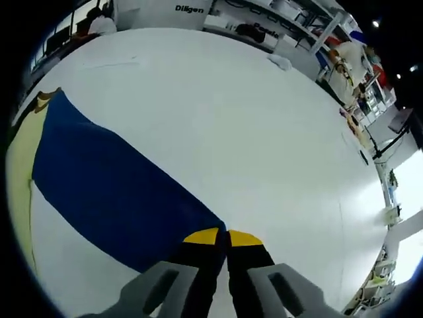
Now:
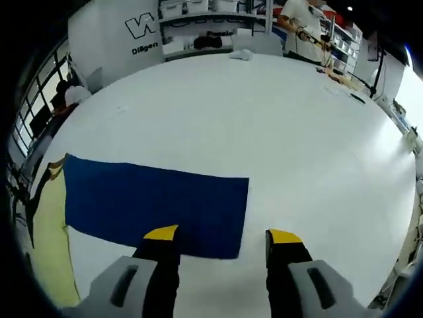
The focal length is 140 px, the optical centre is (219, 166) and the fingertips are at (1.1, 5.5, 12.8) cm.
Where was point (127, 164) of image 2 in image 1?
[110, 132]
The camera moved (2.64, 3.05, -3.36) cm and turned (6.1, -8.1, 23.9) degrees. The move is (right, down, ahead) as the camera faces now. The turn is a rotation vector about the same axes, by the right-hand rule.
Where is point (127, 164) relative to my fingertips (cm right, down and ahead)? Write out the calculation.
Same point in image 1: (110, 132)
Lens distortion: too large to triangulate
Depth by eye ≈ 17.7 cm
Right of the camera ≈ -14.0 cm
Down from the camera ≈ -0.2 cm
Offset = (right, down, depth) − fingertips = (-14.0, -0.2, 17.7) − (1.1, 5.5, 12.8) = (-15.1, -5.7, 4.9) cm
Between the fingers? no
